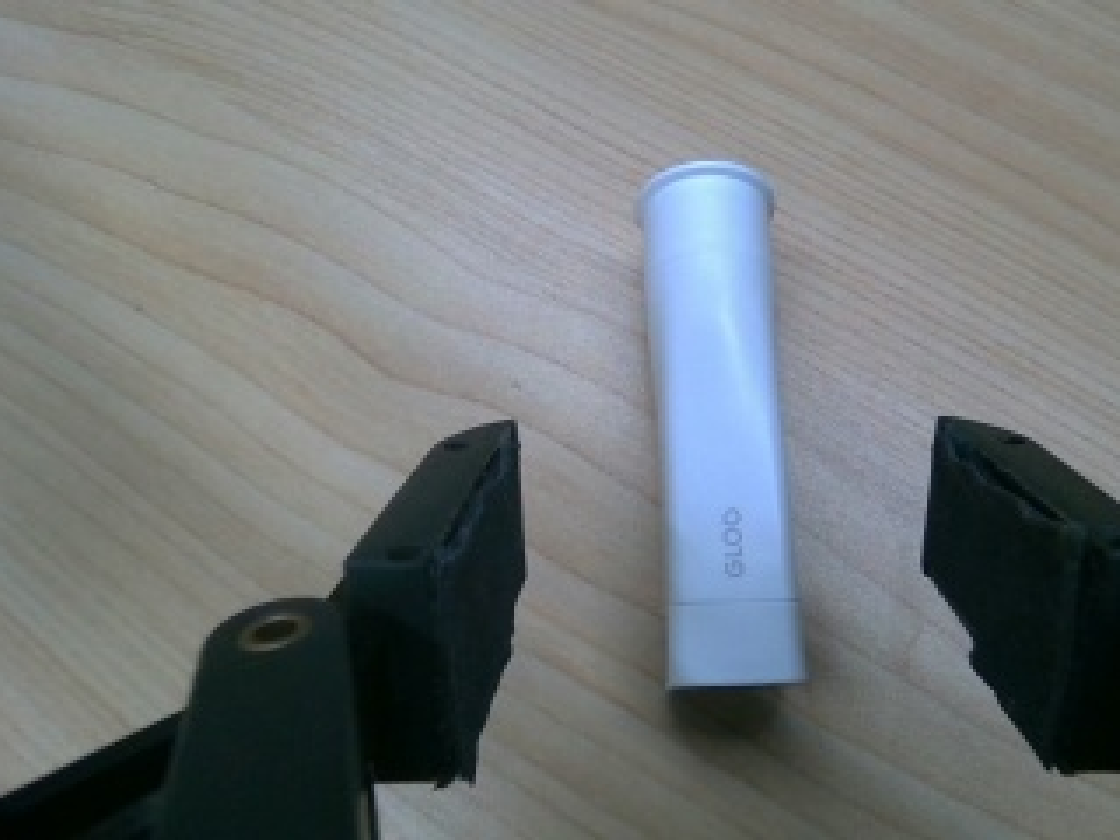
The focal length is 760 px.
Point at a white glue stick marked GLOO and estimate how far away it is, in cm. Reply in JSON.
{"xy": [722, 453], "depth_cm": 12.1}
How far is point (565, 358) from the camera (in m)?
0.149
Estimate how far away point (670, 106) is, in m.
0.176
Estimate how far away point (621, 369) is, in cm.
14.9
